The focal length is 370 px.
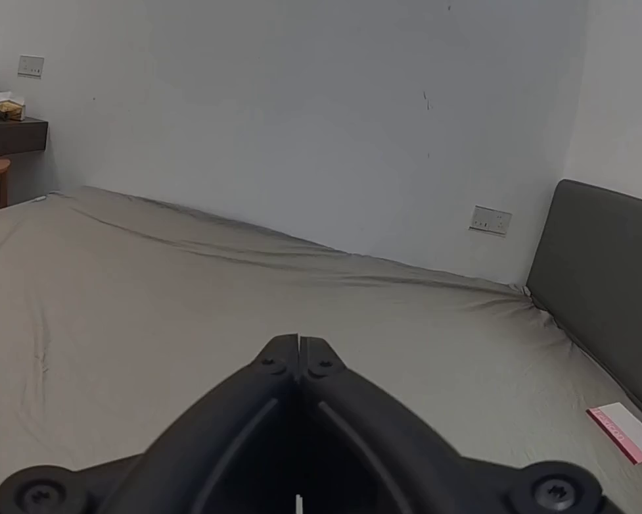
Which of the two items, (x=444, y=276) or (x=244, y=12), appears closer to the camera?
(x=244, y=12)

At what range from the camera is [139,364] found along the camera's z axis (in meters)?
0.618

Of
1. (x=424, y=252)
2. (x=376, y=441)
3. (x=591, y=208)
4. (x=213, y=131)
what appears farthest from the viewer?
(x=424, y=252)

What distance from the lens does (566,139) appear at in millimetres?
1328

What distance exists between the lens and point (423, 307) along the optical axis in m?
1.163

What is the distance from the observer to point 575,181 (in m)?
1.275

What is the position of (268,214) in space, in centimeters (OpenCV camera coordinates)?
(-20.7, -16.4, 146.3)

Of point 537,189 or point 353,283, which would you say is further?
point 537,189

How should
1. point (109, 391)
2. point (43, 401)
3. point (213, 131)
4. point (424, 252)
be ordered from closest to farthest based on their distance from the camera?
point (43, 401)
point (109, 391)
point (213, 131)
point (424, 252)

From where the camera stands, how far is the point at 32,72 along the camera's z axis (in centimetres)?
126.6

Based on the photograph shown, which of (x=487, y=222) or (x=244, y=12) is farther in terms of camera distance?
(x=487, y=222)

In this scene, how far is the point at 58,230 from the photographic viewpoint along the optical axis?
0.967 m

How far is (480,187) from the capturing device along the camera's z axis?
140.9cm

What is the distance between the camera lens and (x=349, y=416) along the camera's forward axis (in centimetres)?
8.1

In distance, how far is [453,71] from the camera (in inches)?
49.58

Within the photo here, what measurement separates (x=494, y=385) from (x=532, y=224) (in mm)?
916

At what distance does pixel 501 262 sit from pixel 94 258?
151.4 centimetres

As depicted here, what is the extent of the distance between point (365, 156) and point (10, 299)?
1.226 meters

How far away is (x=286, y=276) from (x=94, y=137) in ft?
3.481

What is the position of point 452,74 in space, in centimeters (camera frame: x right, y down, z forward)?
(51.9, -67.7, 126.3)

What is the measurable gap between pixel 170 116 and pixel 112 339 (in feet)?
3.352

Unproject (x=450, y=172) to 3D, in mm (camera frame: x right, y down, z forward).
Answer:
(512, -315, 1392)

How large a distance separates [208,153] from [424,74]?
0.897 meters
